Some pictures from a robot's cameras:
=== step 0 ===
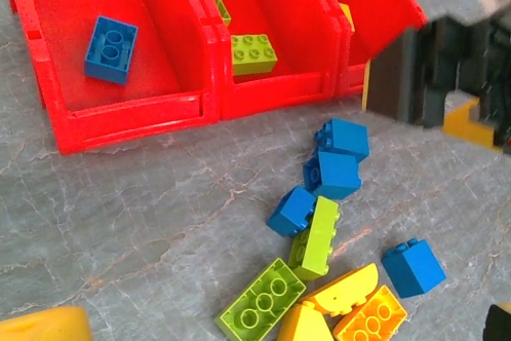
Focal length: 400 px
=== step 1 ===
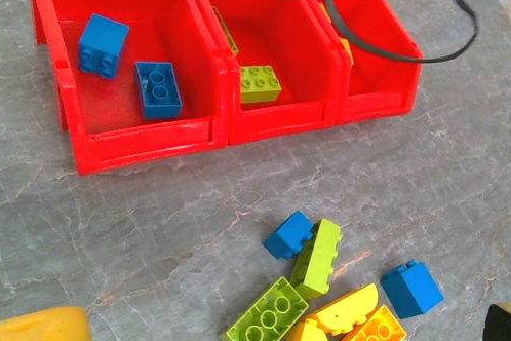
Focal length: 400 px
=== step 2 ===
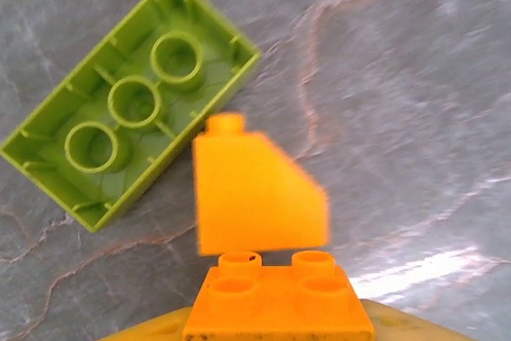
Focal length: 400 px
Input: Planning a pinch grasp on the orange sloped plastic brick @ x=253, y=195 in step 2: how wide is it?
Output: approximately 3.0 cm
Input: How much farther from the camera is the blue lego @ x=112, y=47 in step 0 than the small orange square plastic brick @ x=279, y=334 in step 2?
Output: 26.4 cm
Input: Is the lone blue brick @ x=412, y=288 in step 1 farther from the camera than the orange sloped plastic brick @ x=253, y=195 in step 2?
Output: yes
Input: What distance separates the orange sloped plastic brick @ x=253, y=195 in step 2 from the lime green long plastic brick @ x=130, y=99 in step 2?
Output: approximately 4.4 cm
